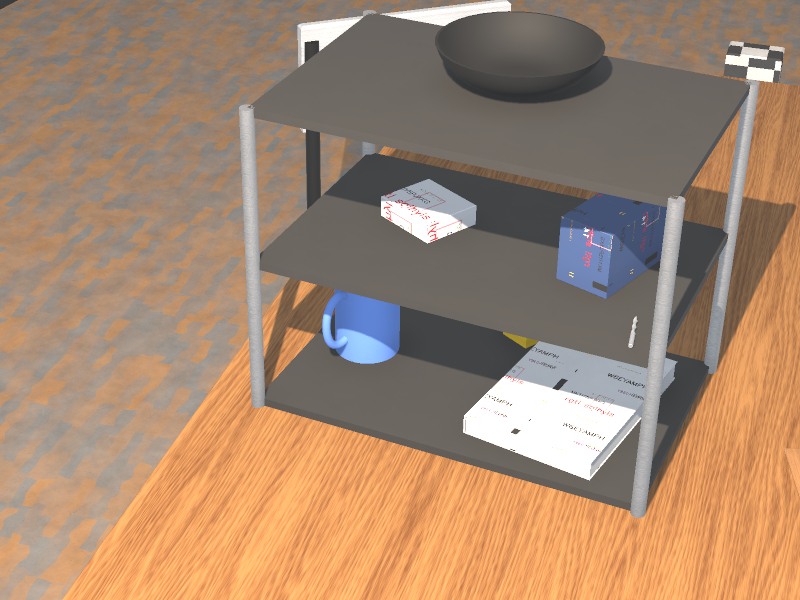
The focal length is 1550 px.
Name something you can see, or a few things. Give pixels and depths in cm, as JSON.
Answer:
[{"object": "bowl", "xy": [519, 52], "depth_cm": 174.0}, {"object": "box", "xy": [609, 243], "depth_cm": 163.5}]

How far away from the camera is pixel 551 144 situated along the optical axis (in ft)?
5.141

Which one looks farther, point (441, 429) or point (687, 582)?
point (441, 429)

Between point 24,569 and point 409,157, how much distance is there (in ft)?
3.595

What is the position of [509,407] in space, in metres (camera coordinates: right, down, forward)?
(0.125, 0.123, 1.775)

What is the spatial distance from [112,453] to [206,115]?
1.602 meters

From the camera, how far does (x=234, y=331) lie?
11.560 feet

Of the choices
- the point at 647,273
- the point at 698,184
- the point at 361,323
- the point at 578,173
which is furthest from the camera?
the point at 698,184

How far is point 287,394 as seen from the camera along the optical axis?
183.2cm

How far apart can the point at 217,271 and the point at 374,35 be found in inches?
78.78

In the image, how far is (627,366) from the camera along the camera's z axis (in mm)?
1850

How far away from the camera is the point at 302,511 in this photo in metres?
1.666

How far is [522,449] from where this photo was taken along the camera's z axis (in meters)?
1.739

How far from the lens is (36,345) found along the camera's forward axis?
3.462 metres

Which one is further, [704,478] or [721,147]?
[721,147]

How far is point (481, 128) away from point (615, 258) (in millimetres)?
205

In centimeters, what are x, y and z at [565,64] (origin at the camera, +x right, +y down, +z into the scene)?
(18.3, -26.0, 171.2)

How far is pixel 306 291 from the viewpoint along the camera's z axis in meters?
2.050
